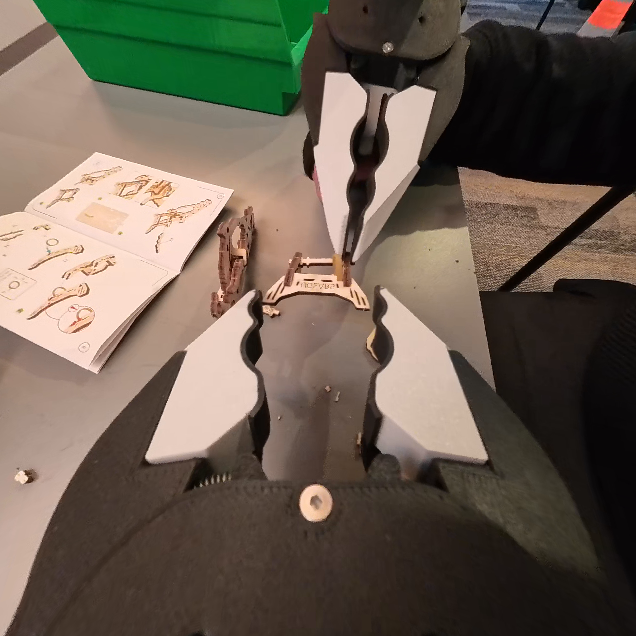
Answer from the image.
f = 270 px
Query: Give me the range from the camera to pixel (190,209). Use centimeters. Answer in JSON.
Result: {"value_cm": 23.0}
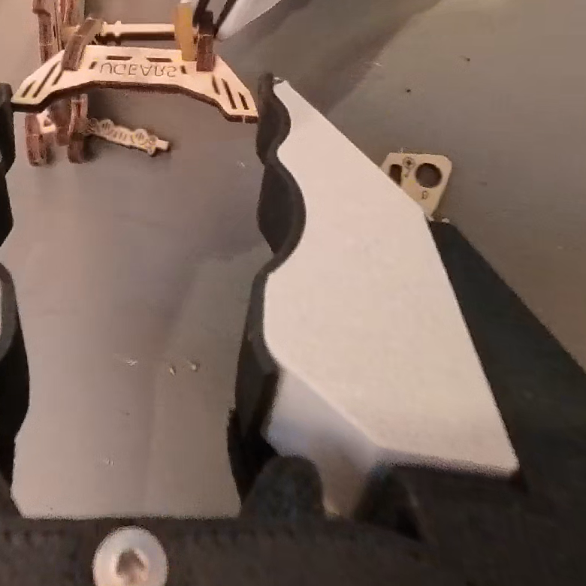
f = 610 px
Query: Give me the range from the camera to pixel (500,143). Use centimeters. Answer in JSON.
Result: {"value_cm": 21.3}
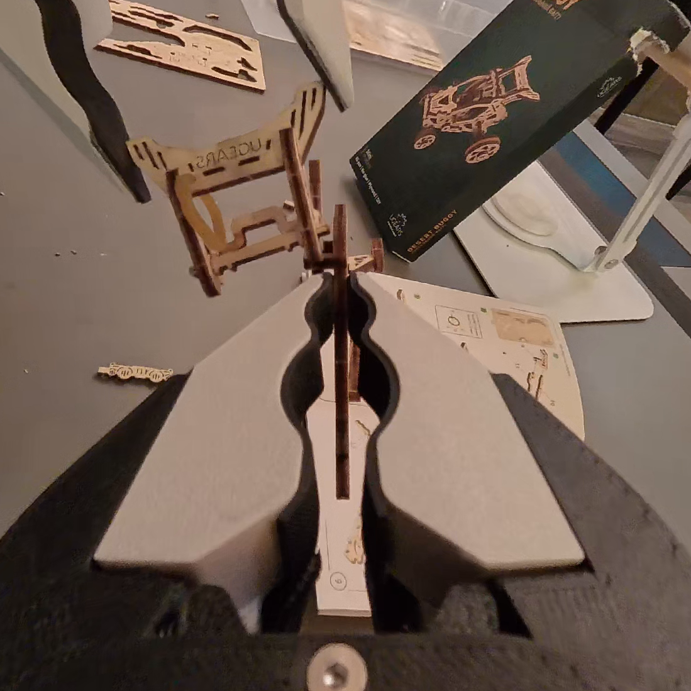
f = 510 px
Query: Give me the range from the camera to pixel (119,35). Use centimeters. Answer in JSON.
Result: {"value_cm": 37.6}
